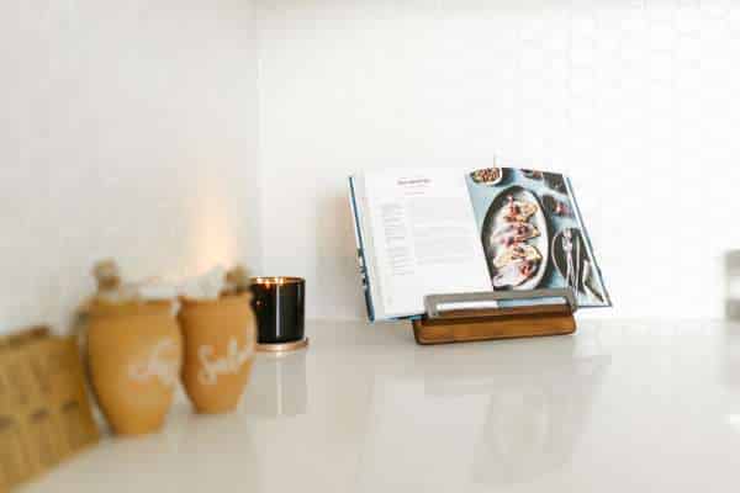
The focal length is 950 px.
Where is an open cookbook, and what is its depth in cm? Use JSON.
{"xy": [468, 237], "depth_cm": 159.8}
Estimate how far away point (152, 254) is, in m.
1.284
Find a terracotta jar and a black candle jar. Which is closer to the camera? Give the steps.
Terracotta jar: pixel (135, 364), depth ≈ 105.0 cm
Black candle jar: pixel (279, 311), depth ≈ 147.8 cm
Depths: 105.0 < 147.8
Closer to the camera: terracotta jar
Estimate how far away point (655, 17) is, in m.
1.770
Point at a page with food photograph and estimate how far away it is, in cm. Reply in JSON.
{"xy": [534, 233], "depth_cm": 162.7}
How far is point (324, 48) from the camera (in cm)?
178.3
